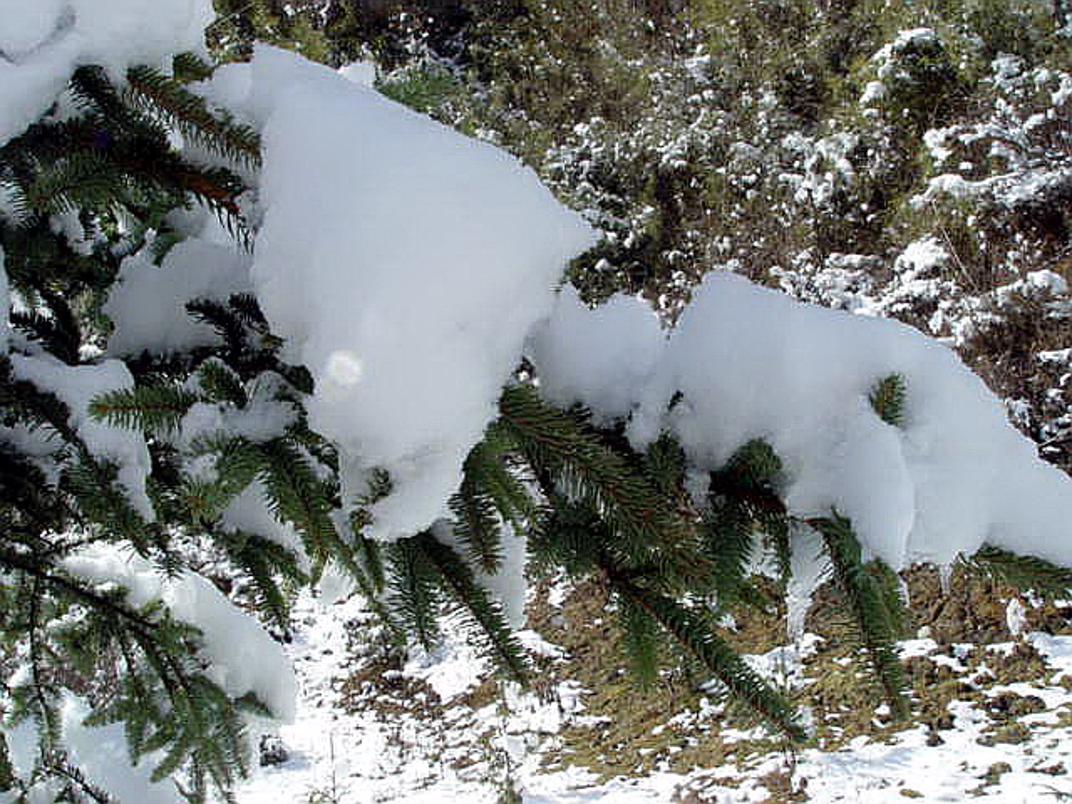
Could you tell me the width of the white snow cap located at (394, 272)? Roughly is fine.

around 22 centimetres

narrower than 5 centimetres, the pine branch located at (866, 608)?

yes

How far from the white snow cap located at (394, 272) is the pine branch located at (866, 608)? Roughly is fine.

around 42 centimetres

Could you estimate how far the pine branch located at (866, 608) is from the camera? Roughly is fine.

around 75 centimetres

